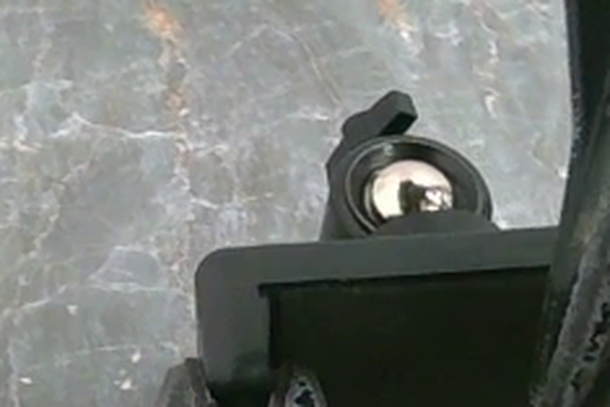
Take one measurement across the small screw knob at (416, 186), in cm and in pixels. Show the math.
Real span ≈ 1.4 cm
Edge pixels: (367, 195), (446, 181)
Apparent span = √((446 − 367)² + (195 − 181)²) = 80 px
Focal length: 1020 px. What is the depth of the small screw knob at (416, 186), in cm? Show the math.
Depth = focal length × real span ÷ apparent span = 1020 × 1.4 ÷ 80 = 17.9 cm
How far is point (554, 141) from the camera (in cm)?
40.8
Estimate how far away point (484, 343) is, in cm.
14.8
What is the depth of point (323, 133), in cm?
40.2
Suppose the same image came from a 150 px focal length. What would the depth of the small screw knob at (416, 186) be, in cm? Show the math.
Depth = focal length × real span ÷ apparent span = 150 × 1.4 ÷ 80 = 2.6 cm
